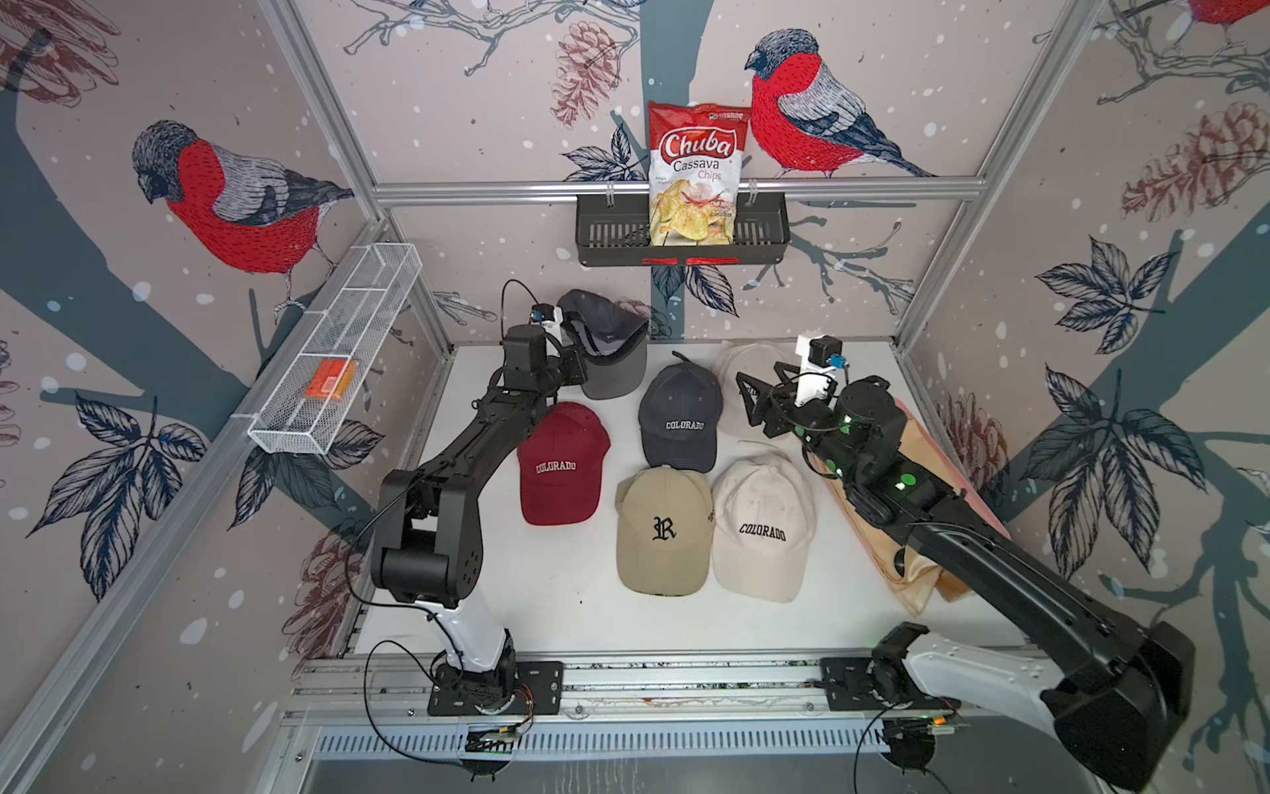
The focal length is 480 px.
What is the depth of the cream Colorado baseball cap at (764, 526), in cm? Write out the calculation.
Opposite edges: (714, 526), (814, 526)
Physical span ≈ 17.9 cm
Span in pixels = 814 − 714 = 100 px
Distance from the camera = focal length × physical span ÷ span in pixels = 480 × 17.9 ÷ 100 = 85.9 cm
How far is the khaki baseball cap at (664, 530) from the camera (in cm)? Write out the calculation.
Opposite edges: (616, 530), (712, 530)
Physical span ≈ 17.8 cm
Span in pixels = 712 − 616 = 96 px
Distance from the camera = focal length × physical span ÷ span in pixels = 480 × 17.8 ÷ 96 = 89.0 cm
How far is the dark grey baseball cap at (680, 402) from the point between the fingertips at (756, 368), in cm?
27.5
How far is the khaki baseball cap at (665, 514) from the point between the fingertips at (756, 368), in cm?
32.0
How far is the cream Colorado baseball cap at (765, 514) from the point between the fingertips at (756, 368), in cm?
30.5
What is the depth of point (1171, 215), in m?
0.627
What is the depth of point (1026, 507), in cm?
88.7
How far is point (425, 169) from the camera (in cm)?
93.2
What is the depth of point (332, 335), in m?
0.805
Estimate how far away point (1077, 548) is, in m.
0.781
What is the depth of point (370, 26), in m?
0.763
